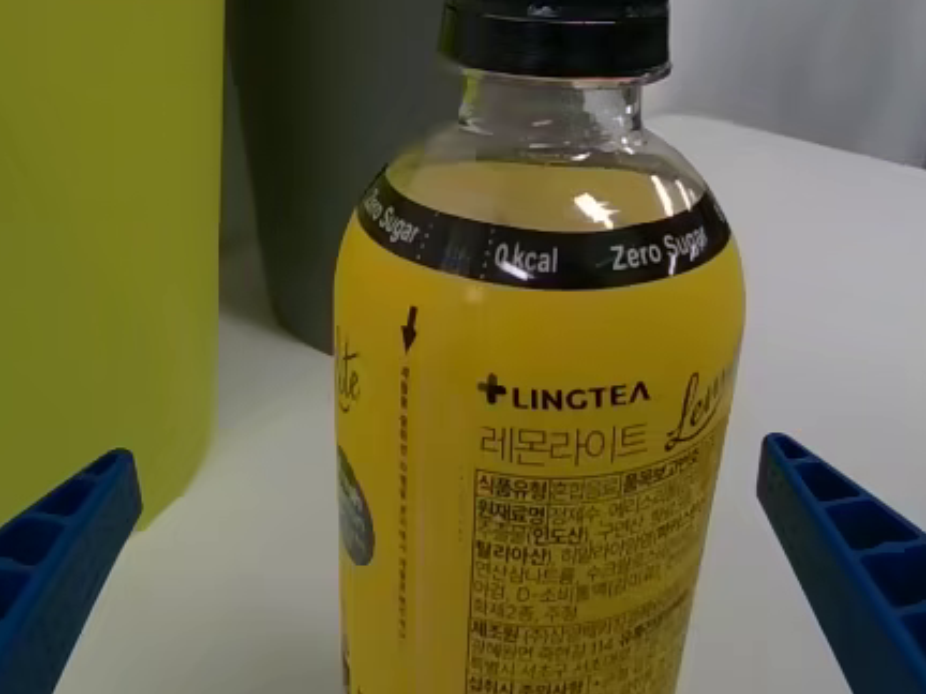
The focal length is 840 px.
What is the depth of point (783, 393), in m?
0.375
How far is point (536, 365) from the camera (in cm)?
10.3
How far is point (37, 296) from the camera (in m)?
0.229
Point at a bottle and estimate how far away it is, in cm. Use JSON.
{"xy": [534, 348], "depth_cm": 10.2}
